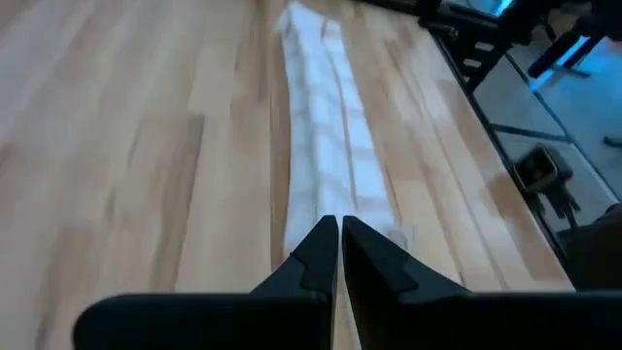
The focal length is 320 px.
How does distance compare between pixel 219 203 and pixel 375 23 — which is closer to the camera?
pixel 219 203

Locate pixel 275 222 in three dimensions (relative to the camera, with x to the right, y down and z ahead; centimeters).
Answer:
(-3.5, 4.0, 29.1)

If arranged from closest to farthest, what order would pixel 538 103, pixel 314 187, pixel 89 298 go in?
1. pixel 89 298
2. pixel 314 187
3. pixel 538 103

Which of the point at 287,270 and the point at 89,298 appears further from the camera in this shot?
the point at 89,298

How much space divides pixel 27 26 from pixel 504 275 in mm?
599

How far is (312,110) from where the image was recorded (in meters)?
0.350

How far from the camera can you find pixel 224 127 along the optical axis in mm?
346

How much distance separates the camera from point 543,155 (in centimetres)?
39.3

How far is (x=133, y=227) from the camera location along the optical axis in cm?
25.2

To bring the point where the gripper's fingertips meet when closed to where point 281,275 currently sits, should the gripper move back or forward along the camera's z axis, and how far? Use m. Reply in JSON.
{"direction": "back", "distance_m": 0.045}

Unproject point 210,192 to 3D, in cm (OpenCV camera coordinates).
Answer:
(-9.6, 1.3, 29.2)

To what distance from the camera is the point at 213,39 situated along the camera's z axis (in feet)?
1.466

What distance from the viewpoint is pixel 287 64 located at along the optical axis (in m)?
0.432

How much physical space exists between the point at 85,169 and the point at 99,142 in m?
0.034

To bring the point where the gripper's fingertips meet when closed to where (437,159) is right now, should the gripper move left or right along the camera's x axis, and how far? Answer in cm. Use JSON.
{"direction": "right", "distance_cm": 15.4}

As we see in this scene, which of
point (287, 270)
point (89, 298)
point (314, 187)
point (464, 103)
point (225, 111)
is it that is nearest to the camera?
point (287, 270)

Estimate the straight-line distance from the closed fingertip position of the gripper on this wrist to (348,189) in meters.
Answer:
0.192

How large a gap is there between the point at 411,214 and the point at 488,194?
0.131m

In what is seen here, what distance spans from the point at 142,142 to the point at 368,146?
0.793ft

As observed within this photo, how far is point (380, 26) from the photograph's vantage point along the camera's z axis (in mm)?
643

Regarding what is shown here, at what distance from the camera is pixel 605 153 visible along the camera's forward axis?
1.941 m

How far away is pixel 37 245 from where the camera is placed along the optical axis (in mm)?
225

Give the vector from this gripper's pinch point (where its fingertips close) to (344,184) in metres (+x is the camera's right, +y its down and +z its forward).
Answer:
(0.019, -0.014, 0.191)

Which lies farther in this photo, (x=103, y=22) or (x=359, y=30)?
(x=359, y=30)

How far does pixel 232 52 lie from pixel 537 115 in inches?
91.76

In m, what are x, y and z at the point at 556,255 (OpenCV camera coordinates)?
(0.283, 0.090, 0.363)

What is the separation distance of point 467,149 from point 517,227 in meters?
0.129
